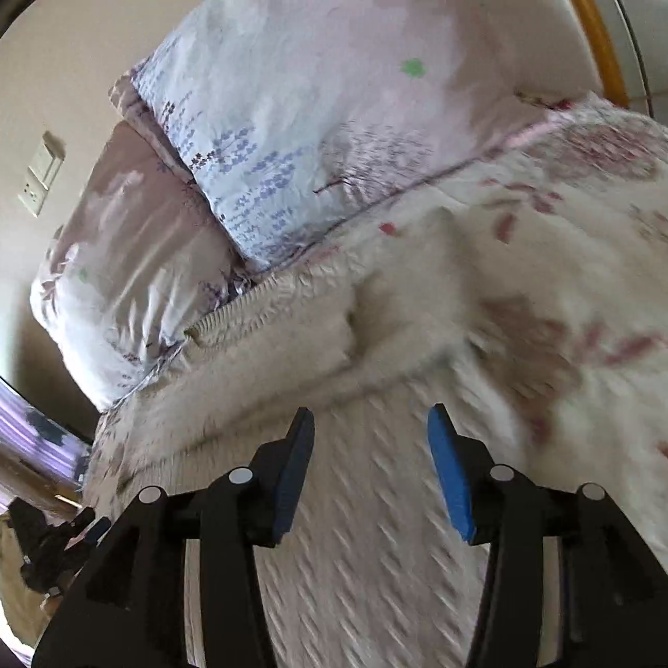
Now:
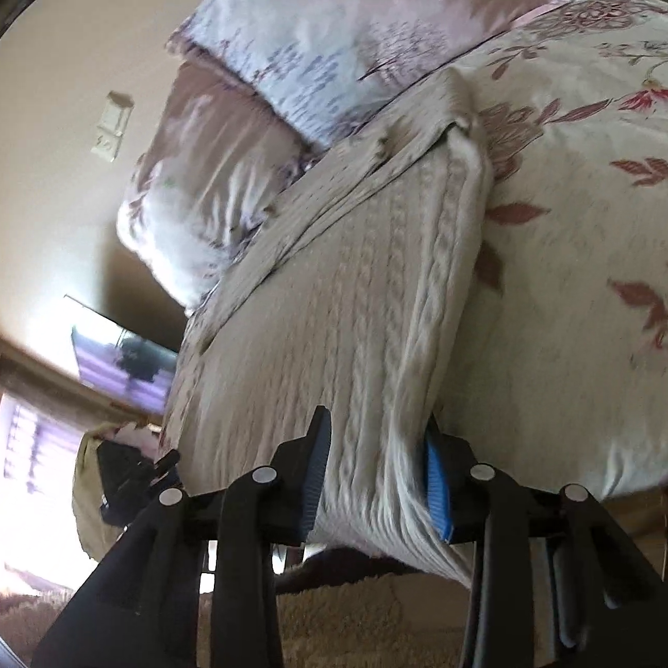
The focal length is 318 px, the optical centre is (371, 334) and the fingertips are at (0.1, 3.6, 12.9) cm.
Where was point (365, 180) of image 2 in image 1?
[327, 380]
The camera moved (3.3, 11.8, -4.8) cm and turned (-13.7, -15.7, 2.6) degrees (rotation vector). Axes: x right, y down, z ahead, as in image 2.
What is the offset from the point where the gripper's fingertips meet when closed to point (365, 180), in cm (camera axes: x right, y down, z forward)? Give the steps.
In image 1: (327, 380)
Lens distortion: too large to triangulate
Depth by eye: about 26.1 cm
Right of the camera: about -0.5 cm
Down from the camera: about -13.8 cm
From the fingertips = (right, down, depth) - fingertips = (-0.5, -13.8, 26.1) - (0.1, 3.6, 12.9) = (-0.6, -17.4, 13.2) cm
Between the fingers? no
